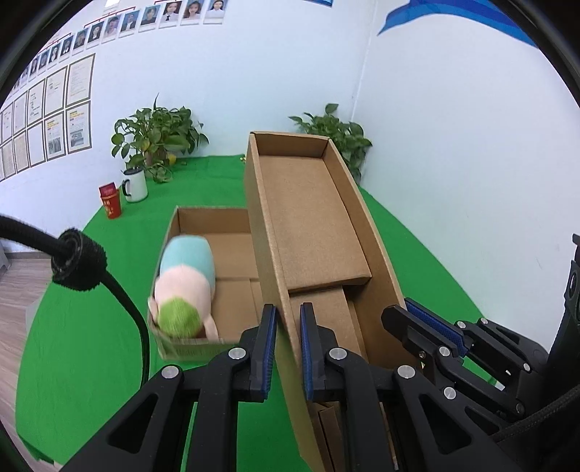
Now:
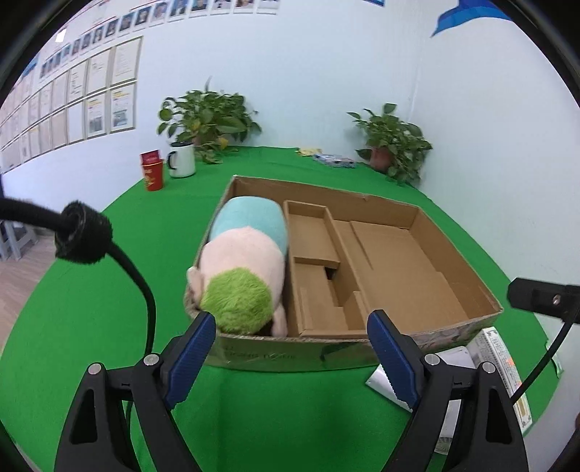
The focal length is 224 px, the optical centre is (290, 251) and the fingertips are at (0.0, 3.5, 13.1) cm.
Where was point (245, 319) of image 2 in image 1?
[183, 329]
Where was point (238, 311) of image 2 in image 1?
[178, 325]
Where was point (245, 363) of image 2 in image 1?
[190, 358]
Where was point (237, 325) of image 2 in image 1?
[179, 333]
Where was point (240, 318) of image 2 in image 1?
[180, 329]
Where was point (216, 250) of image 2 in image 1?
[163, 284]
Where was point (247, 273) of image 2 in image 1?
[180, 299]
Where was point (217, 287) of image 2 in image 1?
[165, 310]
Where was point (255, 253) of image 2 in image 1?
[186, 283]
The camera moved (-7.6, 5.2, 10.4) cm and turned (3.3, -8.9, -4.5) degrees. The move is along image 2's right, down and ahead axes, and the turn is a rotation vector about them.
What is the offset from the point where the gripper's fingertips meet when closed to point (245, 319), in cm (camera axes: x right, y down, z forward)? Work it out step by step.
Same point in image 1: (183, 329)
Lens distortion: too large to triangulate
Depth by eye ≈ 18.1 cm
Right of the camera ≈ -3.8 cm
Down from the camera ≈ 5.8 cm
From the fingertips = (right, down, depth) - fingertips = (-3.8, 5.8, 18.1) - (0.0, 3.5, 13.1) = (-3.8, 2.3, 5.0) cm
Between the fingers? no
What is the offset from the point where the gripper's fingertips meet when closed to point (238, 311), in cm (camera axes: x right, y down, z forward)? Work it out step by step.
Same point in image 1: (178, 325)
Lens distortion: too large to triangulate
Depth by eye ≈ 17.8 cm
Right of the camera ≈ -4.3 cm
Down from the camera ≈ 5.0 cm
From the fingertips = (right, down, depth) - fingertips = (-4.3, 5.0, 17.8) - (0.0, 3.5, 13.1) = (-4.3, 1.5, 4.7) cm
Between the fingers? no
